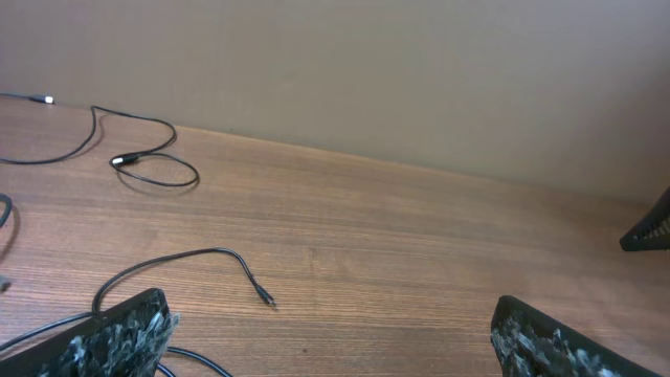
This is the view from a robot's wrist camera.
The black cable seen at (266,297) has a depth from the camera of 309 millimetres.
